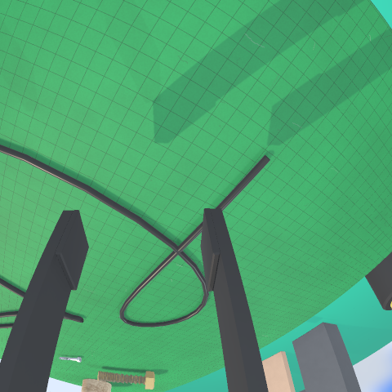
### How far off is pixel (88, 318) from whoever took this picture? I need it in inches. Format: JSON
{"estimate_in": 8.1}

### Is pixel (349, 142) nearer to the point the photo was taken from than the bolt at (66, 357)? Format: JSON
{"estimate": true}

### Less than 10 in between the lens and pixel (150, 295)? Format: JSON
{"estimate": true}

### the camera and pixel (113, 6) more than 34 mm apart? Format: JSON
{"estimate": true}

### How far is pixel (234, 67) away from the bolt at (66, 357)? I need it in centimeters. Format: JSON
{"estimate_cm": 36.6}

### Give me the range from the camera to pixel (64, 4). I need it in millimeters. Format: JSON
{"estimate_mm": 77}

